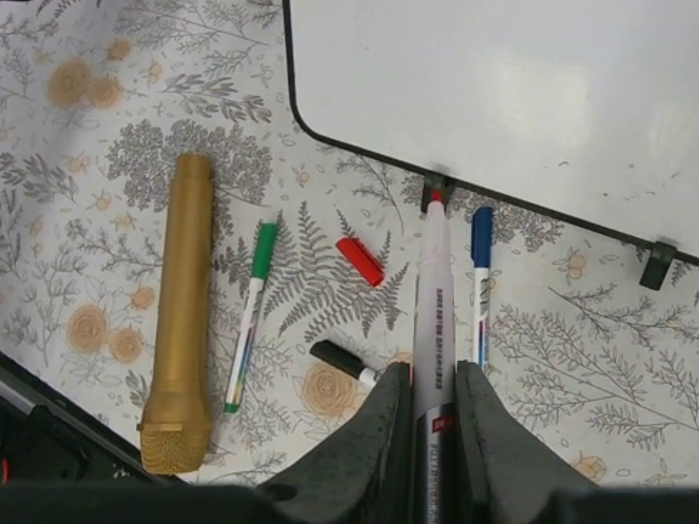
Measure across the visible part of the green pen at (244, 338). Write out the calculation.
True size ≈ 15.3 cm
Endpoints: (229, 413), (272, 211)
Size in pixels = √((272 − 229)² + (413 − 211)²) = 207 px
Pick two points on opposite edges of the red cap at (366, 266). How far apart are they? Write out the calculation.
True size ≈ 4.3 cm
Endpoints: (343, 238), (381, 283)
Size in pixels = √((381 − 343)² + (283 − 238)²) = 59 px
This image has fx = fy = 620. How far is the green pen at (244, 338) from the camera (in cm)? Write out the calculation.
Depth = focal length × true size / size in pixels = 620 × 15.3 / 207 = 45.8 cm
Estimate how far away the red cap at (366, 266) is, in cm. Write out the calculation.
Depth = focal length × true size / size in pixels = 620 × 4.3 / 59 = 45.2 cm
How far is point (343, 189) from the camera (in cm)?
45.9
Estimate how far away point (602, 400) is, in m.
0.396
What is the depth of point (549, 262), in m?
0.416
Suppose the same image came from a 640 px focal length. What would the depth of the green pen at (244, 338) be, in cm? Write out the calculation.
Depth = focal length × true size / size in pixels = 640 × 15.3 / 207 = 47.3 cm
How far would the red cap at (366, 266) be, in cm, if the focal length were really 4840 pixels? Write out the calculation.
Depth = focal length × true size / size in pixels = 4840 × 4.3 / 59 = 352.7 cm
